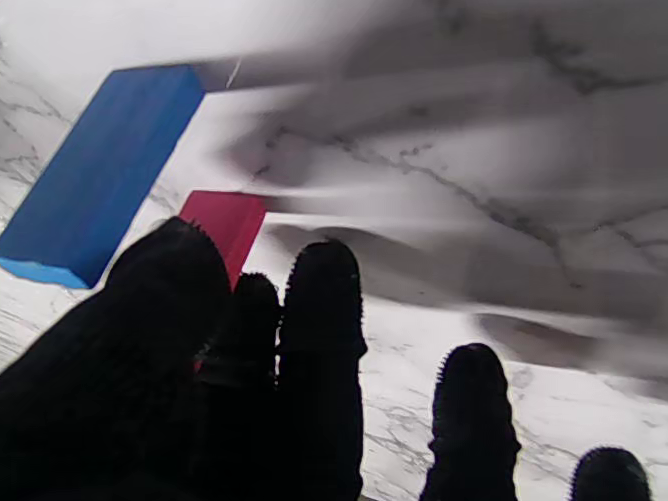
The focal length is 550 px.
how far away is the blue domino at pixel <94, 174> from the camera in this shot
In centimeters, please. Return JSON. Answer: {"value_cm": 8.7}
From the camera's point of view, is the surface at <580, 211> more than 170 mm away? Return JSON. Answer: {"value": false}
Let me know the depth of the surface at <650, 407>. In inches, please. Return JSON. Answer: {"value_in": 6.1}
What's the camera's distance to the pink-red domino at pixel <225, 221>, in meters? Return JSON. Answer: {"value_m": 0.121}
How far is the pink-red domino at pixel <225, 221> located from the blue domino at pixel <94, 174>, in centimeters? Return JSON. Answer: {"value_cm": 3.7}
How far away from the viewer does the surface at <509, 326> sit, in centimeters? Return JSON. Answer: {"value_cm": 13.9}
